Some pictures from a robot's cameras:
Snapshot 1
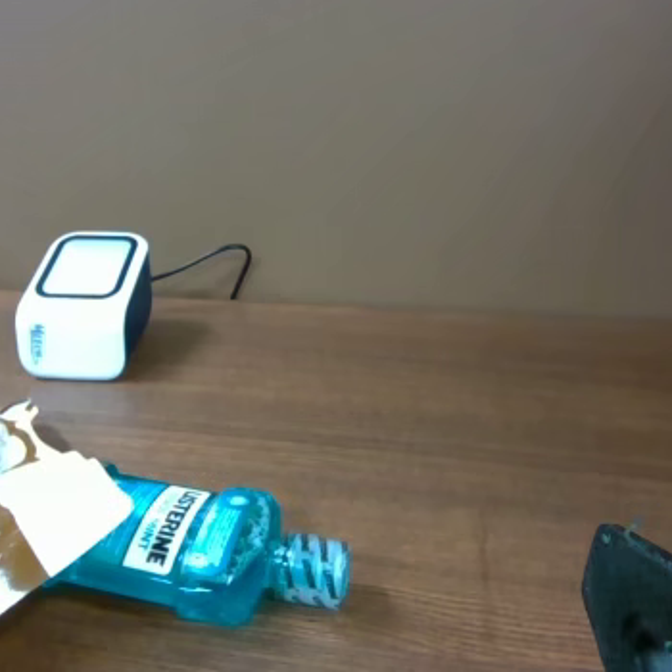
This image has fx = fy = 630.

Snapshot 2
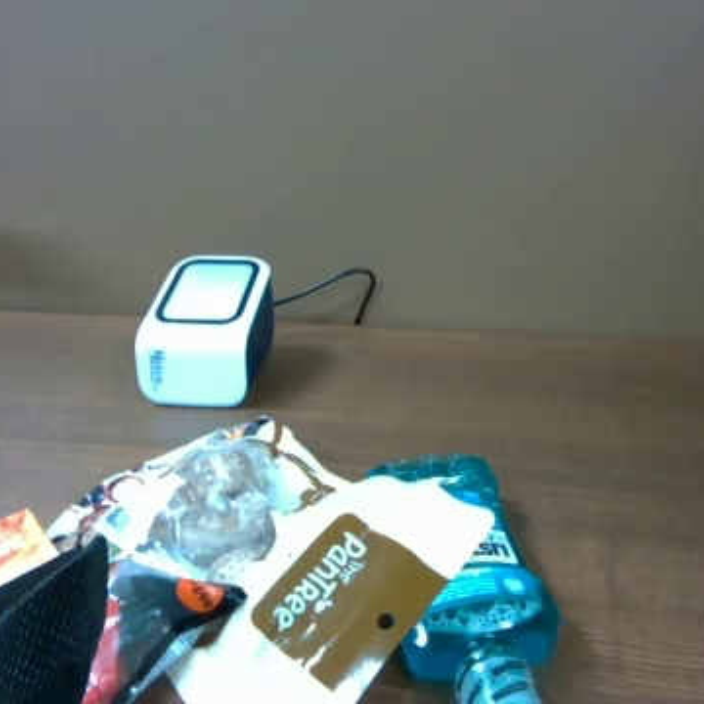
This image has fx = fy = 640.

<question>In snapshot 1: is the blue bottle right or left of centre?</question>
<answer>left</answer>
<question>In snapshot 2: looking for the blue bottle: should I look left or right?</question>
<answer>right</answer>
